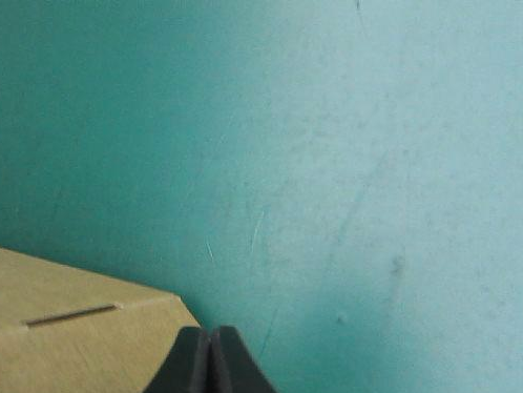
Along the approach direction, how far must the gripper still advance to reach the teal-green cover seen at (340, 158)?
Along where the gripper points, the separation between its tips and the teal-green cover seen at (340, 158) is 16.3 centimeters.

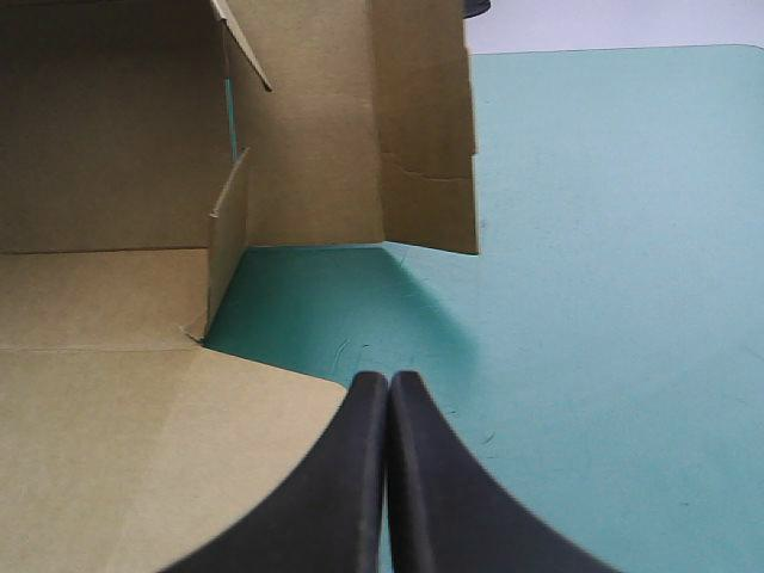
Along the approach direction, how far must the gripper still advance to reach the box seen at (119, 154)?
Along where the gripper points, the separation between its tips and the box seen at (119, 154) is 30.3 centimeters.

